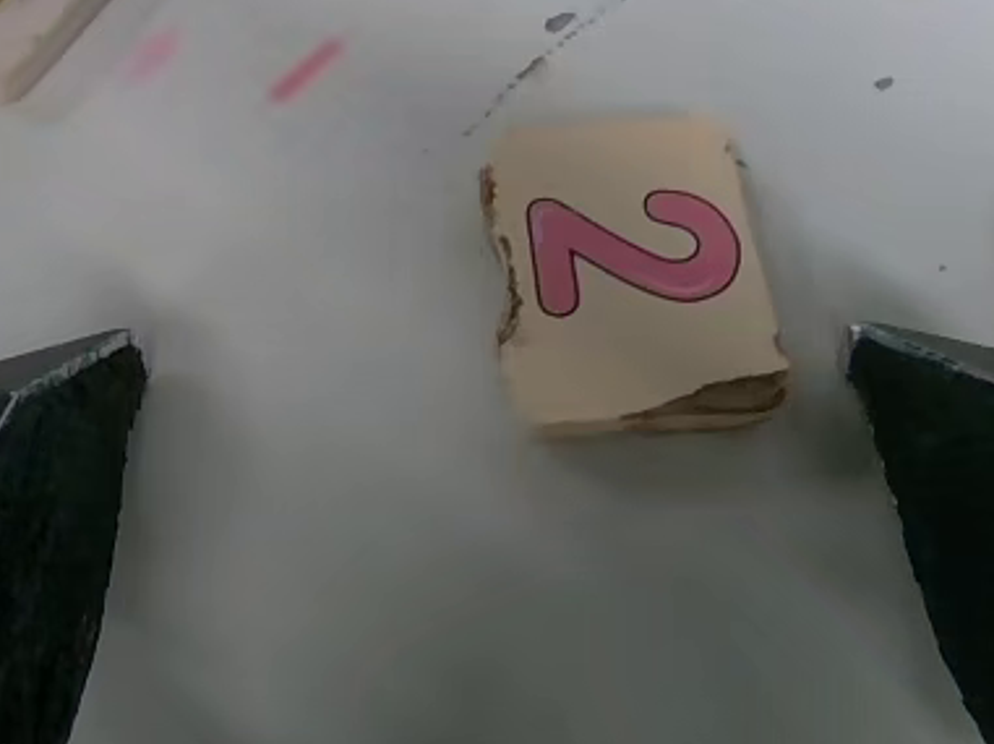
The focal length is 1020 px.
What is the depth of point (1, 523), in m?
0.070
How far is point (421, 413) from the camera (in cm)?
10.1
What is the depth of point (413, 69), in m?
0.122
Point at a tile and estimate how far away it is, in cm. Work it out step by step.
Location: (637, 325)
Edge pixels: (511, 292), (757, 261)
Size in pixels = √((757 - 511)² + (292 - 261)²) = 248 px
Physical size ≈ 2.5 cm
Distance = focal length · physical size / size in pixels = 1020 · 2.5 / 248 = 10.3 cm
